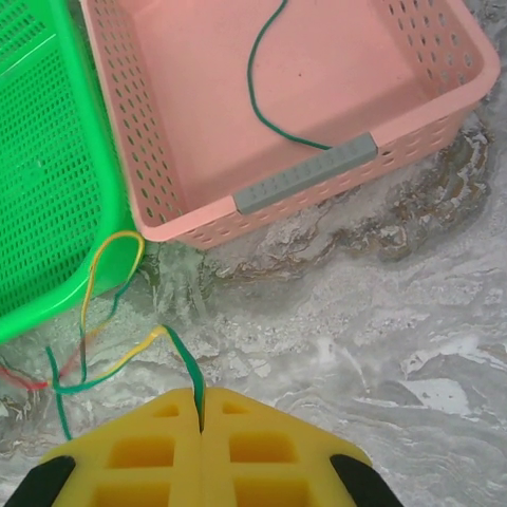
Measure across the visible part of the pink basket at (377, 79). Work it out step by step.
True size ≈ 21.7 cm
Edge pixels: (112, 124), (461, 124)
Size in pixels = 461 − 112 = 349 px
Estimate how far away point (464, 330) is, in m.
0.25
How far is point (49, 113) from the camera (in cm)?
43.5
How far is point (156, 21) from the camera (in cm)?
40.1
